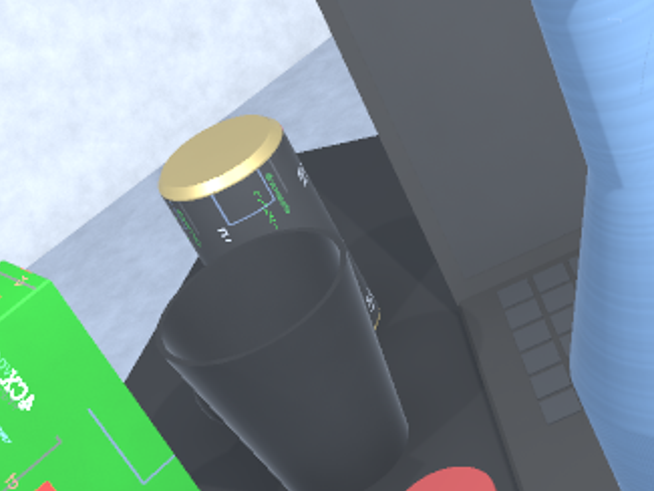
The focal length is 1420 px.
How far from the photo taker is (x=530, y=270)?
27.31 inches

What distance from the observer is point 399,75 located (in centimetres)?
68.0

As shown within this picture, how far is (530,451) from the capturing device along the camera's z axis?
23.05 inches

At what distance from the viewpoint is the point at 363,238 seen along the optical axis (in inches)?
32.12
